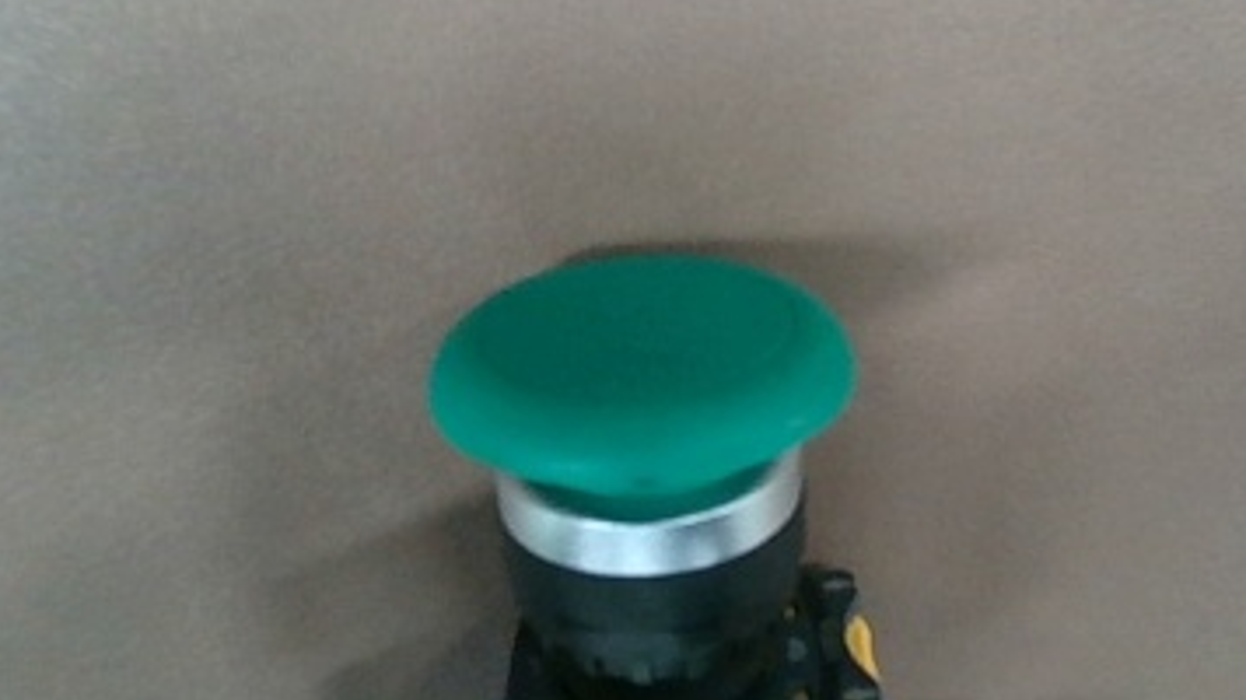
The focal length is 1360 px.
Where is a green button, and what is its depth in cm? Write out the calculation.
Pixel: (638, 390)
Edge pixels: (432, 386), (852, 386)
Apparent size = 852 - 432 = 420 px
Actual size ≈ 3.7 cm
Distance = focal length × actual size / apparent size = 1360 × 3.7 / 420 = 12.0 cm
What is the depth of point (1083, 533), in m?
0.154
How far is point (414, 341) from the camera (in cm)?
14.3
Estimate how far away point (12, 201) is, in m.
0.136
